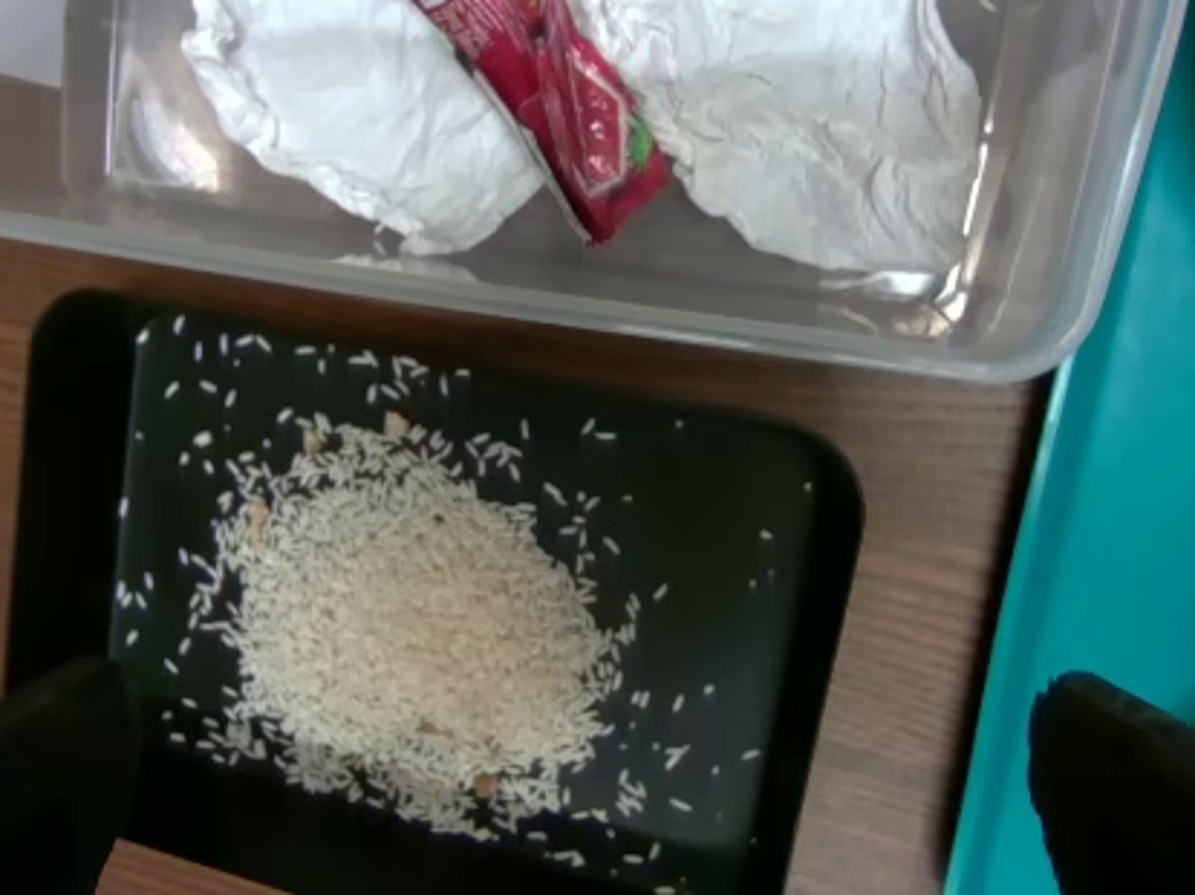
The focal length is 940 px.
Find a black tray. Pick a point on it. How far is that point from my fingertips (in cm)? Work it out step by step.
Where the fingertips would meet: pixel (579, 709), depth ≈ 9.5 cm
Black tray: pixel (723, 477), depth ≈ 30.2 cm
Ahead = object depth - fingertip depth = 30.2 - 9.5 = 20.7 cm
Right of the fingertips ≈ 4.4 cm
Down from the fingertips ≈ -0.2 cm
Straight-line distance = sqrt(ahead^2 + right^2 + down^2) = sqrt(20.7^2 + 4.4^2 + (-0.2)^2) = 21.2 cm
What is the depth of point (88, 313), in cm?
32.8
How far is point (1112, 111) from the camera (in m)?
0.180
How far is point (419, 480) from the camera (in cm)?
32.3
